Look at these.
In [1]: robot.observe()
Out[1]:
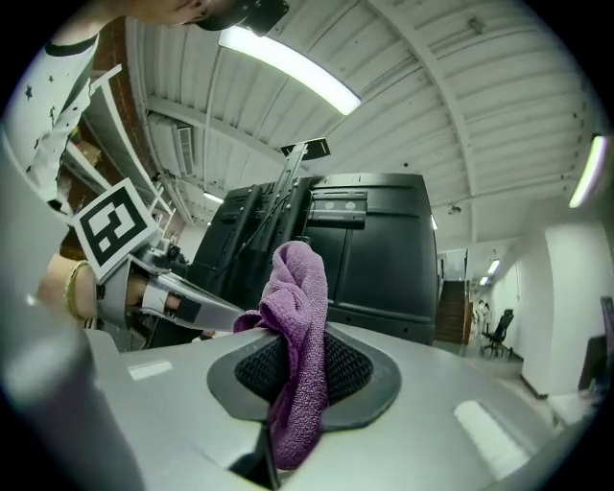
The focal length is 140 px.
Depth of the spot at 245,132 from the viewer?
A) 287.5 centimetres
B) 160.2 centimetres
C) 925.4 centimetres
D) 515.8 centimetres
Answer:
B)
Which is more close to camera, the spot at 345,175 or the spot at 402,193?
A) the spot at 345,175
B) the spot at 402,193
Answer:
B)
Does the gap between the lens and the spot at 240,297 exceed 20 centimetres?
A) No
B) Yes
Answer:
B)
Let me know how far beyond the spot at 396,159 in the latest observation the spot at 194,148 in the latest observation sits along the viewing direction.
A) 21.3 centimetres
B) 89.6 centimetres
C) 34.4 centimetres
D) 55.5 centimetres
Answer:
C)
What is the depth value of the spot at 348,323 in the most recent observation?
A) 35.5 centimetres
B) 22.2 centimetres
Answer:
A)
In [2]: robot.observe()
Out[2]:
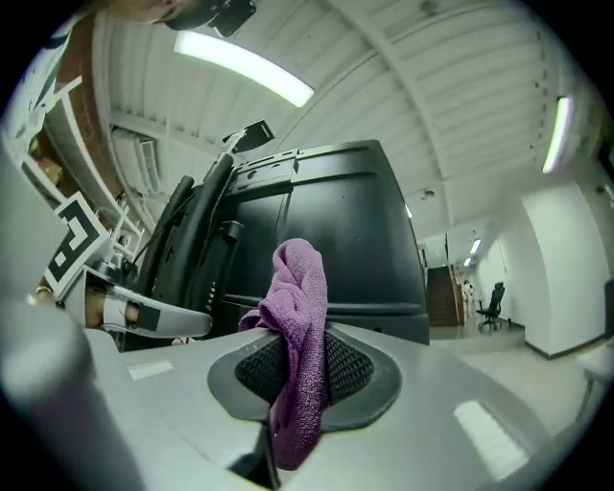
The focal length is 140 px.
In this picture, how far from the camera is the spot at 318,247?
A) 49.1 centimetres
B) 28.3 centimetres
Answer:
B)
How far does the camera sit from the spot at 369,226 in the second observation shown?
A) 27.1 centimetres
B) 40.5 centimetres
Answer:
A)
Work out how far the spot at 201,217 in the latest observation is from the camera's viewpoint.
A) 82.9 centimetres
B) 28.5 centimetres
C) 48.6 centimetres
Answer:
B)
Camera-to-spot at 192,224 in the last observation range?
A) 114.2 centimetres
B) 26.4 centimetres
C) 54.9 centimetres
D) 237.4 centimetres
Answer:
B)
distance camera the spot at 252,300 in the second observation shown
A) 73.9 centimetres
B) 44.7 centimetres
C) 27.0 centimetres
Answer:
C)
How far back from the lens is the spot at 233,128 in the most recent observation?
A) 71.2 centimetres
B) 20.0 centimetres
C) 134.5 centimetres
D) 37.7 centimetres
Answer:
C)
